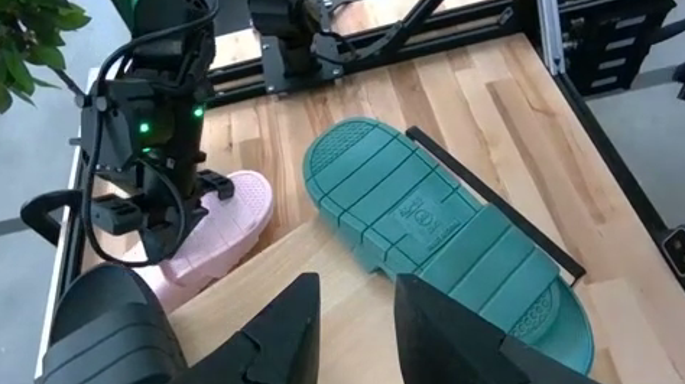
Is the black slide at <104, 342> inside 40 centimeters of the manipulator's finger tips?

yes

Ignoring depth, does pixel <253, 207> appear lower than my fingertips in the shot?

no

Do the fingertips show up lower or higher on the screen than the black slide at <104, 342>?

higher

